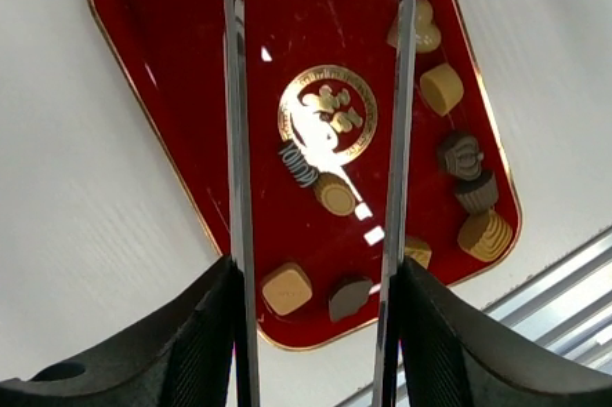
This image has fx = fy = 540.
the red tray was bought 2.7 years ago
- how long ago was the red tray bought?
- it was bought 2.7 years ago.
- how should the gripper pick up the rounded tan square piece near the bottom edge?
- close the fingers gently on its opposite sides and lift straight up, without squeezing hard in case it's soft.
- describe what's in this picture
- a gripper with two metal fingers is over a shiny red tray with a gold emblem and several small tan, brown and grey pieces, on a pale surface.
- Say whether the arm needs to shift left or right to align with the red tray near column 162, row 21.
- left
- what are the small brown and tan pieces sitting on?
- they're sitting on a shiny red tray with a gold rim.
